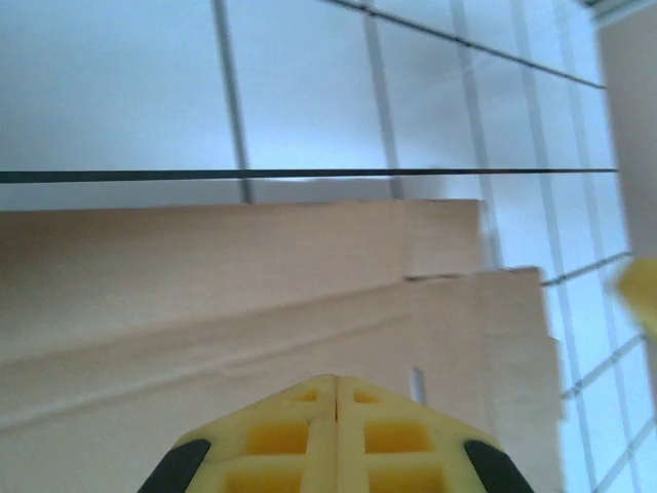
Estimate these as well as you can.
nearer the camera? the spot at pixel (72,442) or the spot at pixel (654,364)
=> The spot at pixel (72,442)
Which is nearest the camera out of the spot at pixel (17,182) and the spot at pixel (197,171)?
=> The spot at pixel (17,182)
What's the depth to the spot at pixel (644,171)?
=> 50.9 cm
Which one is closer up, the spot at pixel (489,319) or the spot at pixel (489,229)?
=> The spot at pixel (489,319)
